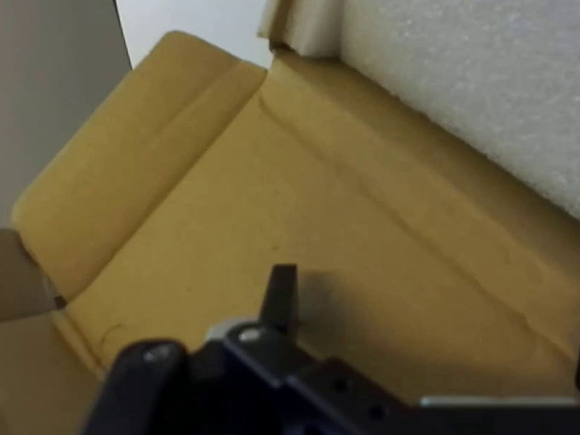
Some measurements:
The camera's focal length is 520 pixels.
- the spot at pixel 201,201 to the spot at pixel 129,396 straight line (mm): 104
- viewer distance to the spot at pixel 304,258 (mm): 169
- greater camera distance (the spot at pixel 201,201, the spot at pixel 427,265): spot at pixel 201,201
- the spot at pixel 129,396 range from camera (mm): 97
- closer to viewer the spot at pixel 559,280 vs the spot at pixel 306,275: spot at pixel 559,280
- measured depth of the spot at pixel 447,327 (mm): 144
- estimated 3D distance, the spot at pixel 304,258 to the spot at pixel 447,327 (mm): 50
